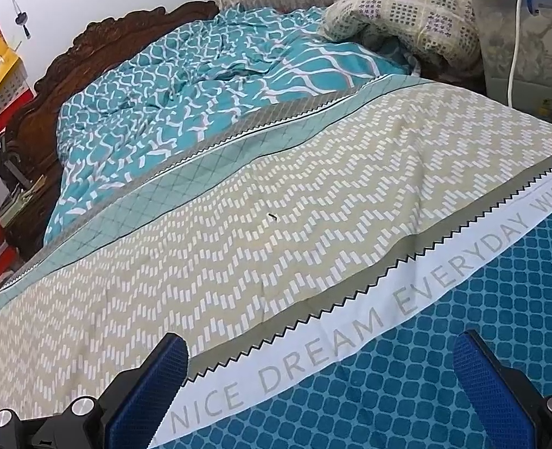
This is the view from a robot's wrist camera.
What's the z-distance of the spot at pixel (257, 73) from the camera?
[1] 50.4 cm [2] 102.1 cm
2
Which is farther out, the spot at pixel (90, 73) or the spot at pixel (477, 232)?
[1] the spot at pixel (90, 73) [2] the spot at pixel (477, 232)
1
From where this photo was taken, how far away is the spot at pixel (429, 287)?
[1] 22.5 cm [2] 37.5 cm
1
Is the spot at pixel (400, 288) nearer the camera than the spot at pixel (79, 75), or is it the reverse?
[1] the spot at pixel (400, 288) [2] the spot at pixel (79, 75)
1
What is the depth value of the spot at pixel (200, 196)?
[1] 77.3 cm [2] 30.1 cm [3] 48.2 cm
3
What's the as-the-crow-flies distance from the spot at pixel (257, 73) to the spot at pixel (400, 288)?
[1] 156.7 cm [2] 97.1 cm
2
